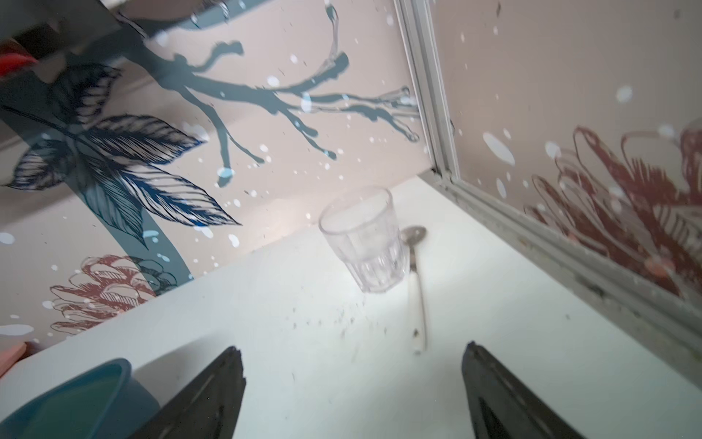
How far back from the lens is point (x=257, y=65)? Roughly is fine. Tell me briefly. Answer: 17 in.
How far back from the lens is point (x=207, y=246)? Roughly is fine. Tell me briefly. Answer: 21 in.
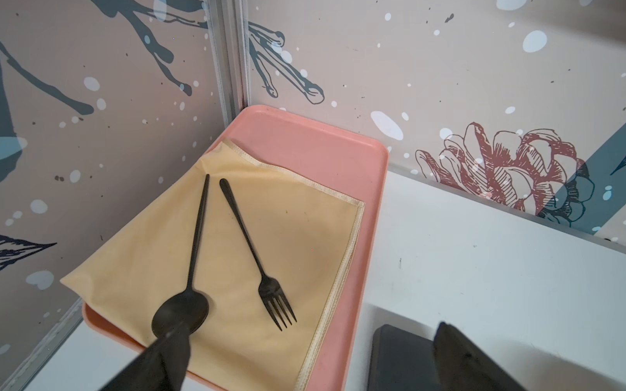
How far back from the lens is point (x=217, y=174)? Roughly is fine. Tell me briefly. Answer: 15 in.
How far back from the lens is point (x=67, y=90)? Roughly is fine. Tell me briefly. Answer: 9 in.
